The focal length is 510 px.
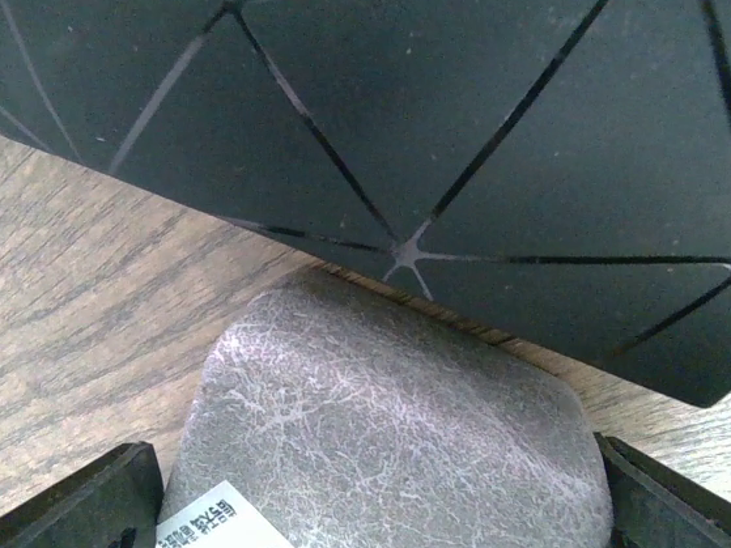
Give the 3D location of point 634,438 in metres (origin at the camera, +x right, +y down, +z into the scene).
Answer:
(0.054, 0.033, 0.101)

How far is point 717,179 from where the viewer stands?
5.1 centimetres

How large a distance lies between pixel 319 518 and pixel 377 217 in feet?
0.16

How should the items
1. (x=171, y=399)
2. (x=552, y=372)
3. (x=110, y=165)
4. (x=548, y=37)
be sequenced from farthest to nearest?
(x=171, y=399)
(x=552, y=372)
(x=110, y=165)
(x=548, y=37)

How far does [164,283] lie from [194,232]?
1.5 centimetres

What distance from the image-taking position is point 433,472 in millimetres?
75

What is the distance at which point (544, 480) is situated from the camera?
0.07 metres

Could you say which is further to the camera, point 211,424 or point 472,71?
point 211,424

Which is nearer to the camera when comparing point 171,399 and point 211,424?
point 211,424

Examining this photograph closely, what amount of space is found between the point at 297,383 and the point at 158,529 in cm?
4.0

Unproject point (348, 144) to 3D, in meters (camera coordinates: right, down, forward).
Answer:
(-0.002, -0.015, 0.059)

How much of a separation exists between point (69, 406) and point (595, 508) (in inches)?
5.01

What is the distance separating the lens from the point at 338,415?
77 millimetres

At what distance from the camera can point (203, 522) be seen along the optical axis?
0.09 meters

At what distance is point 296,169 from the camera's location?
6.3cm

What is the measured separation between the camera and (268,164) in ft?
0.21

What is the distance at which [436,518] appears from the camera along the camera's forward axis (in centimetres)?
7.7

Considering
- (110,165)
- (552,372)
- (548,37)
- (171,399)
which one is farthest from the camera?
(171,399)

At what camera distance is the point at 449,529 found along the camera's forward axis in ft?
0.25

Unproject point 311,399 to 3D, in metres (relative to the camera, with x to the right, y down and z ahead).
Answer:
(-0.008, 0.019, 0.077)

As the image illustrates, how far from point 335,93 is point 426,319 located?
51 millimetres

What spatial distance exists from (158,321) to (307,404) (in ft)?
0.19

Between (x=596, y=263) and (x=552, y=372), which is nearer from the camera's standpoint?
(x=596, y=263)
